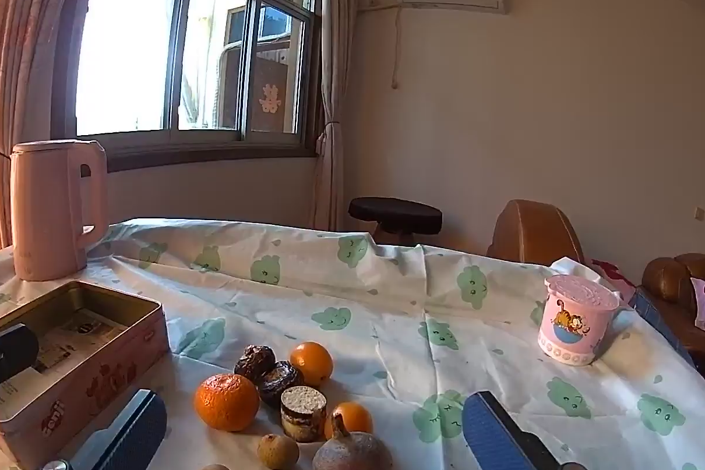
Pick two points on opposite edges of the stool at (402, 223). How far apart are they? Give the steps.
Actual span ≈ 57.6 cm
Edges: (349, 213), (440, 230)
Apparent span = √((440 - 349)² + (230 - 213)²) = 93 px
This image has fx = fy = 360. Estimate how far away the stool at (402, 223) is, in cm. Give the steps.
Distance = focal length · actual span / apparent span = 360 · 57.6 / 93 = 223.0 cm
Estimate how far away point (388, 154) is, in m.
2.45
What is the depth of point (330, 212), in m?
2.45
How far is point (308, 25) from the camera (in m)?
1.98
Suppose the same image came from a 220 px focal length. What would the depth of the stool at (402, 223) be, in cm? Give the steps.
Distance = focal length · actual span / apparent span = 220 · 57.6 / 93 = 136.3 cm
